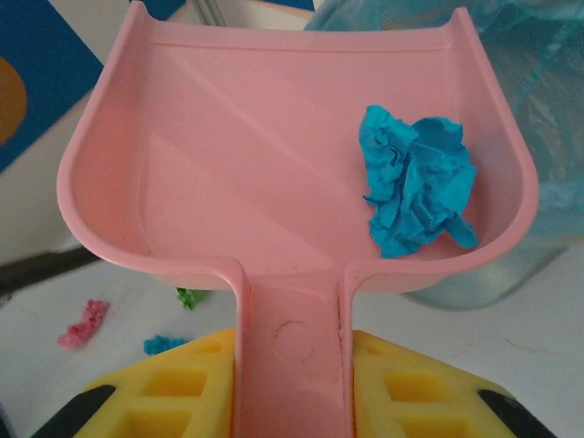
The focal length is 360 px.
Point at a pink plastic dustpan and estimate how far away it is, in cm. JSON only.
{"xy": [212, 173], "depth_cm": 13.6}
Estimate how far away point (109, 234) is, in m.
0.105
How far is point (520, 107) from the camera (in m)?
0.348
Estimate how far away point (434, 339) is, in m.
0.408
